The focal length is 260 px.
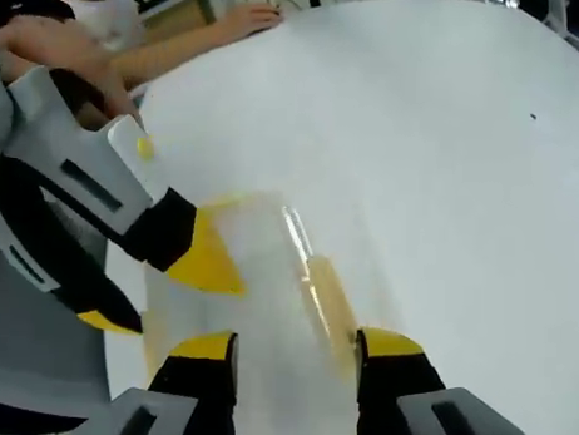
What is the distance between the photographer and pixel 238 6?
43.5 centimetres

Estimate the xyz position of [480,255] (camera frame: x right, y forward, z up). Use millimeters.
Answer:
(162, 182, -34)

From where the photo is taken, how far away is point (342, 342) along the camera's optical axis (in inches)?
7.14

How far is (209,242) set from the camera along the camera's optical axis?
0.101m

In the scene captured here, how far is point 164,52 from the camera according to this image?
0.442 m

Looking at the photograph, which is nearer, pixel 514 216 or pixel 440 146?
pixel 514 216

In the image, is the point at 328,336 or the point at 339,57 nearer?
the point at 328,336

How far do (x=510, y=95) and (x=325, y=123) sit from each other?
0.945 feet

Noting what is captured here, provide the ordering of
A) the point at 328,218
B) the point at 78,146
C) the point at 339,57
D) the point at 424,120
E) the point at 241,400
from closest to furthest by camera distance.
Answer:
the point at 78,146, the point at 241,400, the point at 328,218, the point at 424,120, the point at 339,57

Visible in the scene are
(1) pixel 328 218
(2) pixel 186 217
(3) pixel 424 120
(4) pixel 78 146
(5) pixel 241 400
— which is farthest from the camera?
(3) pixel 424 120

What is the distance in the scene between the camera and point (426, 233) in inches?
8.03

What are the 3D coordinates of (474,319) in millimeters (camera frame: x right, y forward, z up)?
(145, 162, -82)

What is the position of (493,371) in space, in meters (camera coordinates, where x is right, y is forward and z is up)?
(0.159, 0.136, -0.124)

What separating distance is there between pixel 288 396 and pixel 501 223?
0.773ft

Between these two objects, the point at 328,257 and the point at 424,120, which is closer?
the point at 328,257

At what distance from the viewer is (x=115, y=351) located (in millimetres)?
213

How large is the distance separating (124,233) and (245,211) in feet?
0.573

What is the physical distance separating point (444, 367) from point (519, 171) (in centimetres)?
21.6

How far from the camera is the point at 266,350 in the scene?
0.626ft

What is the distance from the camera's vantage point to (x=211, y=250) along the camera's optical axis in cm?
10.1

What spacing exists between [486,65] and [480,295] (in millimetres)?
372

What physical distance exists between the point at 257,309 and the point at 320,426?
110 mm

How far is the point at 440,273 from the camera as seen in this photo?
0.186m
